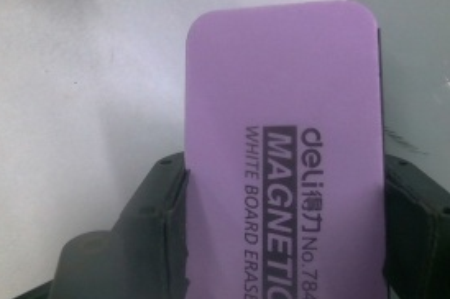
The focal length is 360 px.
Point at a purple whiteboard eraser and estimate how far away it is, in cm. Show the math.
Location: (288, 294)
Edge pixels: (191, 178), (383, 178)
Size in the image = 383 - 191 = 192 px
Physical size ≈ 4.1 cm
Depth = focal length * physical size / size in the image = 360 * 4.1 / 192 = 7.7 cm
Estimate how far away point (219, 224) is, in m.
0.078
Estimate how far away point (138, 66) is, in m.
0.167
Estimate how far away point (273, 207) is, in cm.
7.5
